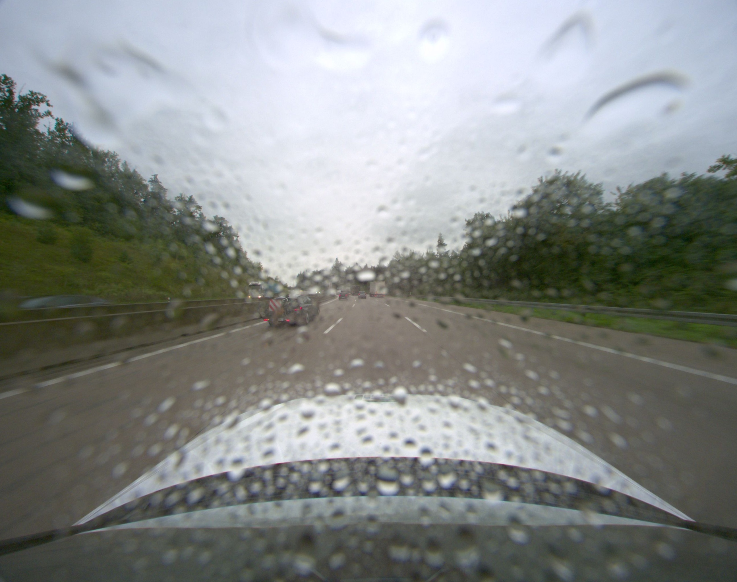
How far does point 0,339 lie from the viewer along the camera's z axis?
5.18 m

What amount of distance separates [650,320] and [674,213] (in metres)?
8.94

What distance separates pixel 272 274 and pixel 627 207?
2113 centimetres

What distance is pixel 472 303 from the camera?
89.8 ft

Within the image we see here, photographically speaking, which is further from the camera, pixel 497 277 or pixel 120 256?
pixel 120 256

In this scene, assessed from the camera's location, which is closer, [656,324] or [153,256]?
[656,324]

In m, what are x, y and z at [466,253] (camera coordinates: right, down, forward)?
(11.69, -4.48, 34.63)

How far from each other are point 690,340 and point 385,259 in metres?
60.8

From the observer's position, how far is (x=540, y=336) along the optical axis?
8.71m

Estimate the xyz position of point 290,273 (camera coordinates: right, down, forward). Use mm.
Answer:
(-3215, -599, 10646)

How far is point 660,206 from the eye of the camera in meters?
15.4

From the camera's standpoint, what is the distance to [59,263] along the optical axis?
103ft

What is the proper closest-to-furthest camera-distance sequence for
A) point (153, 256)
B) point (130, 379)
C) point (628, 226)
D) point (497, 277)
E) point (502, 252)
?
1. point (130, 379)
2. point (628, 226)
3. point (502, 252)
4. point (497, 277)
5. point (153, 256)

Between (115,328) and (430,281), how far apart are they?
2248 inches

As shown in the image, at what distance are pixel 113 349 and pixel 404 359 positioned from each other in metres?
7.64

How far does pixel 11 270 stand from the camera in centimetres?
2586

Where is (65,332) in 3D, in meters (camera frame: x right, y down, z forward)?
(-7.04, 0.96, 6.30)

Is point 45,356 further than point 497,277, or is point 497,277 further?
point 497,277

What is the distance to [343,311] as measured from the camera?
70.3ft

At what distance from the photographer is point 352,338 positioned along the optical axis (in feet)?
29.6

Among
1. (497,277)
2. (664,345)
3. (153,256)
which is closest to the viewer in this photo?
(664,345)

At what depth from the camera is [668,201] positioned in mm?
14914

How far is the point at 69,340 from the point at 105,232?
85611mm
